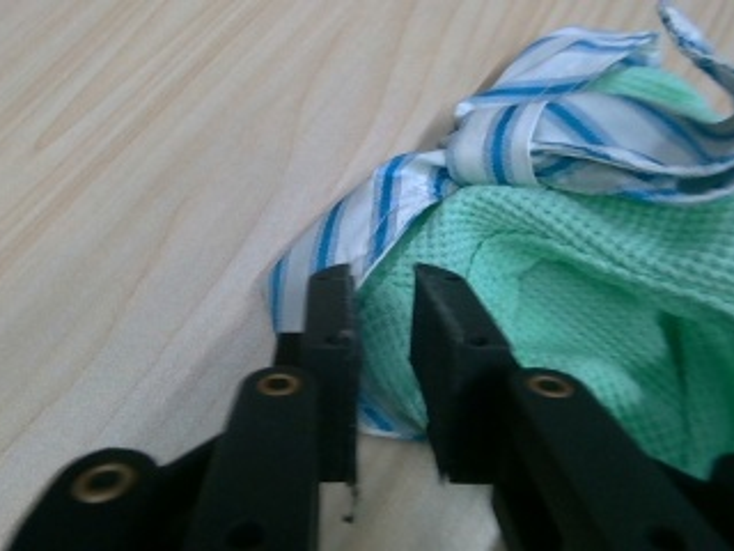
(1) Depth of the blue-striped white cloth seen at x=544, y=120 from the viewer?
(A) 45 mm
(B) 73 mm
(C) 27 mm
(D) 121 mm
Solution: D
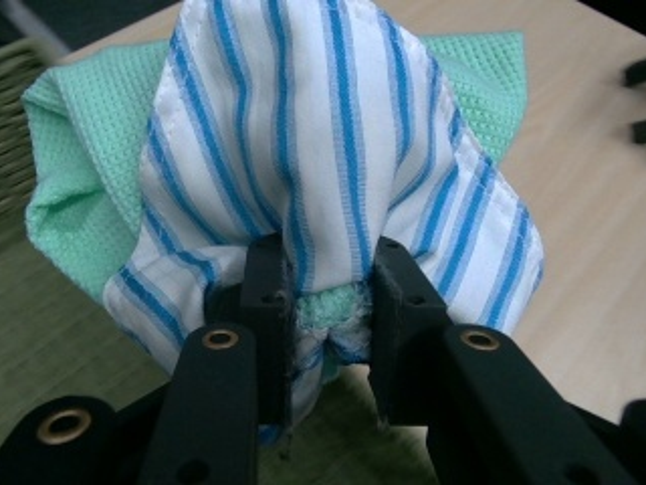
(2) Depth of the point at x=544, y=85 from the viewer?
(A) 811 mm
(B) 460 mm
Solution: B
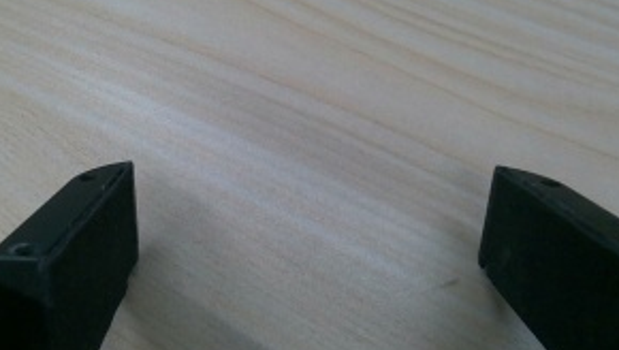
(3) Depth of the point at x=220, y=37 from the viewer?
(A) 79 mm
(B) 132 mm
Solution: B
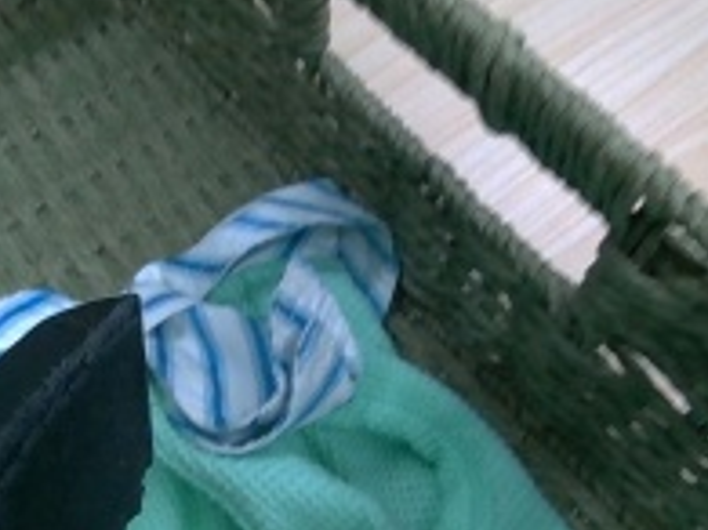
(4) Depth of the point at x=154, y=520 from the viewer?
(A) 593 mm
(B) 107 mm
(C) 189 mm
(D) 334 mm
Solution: C
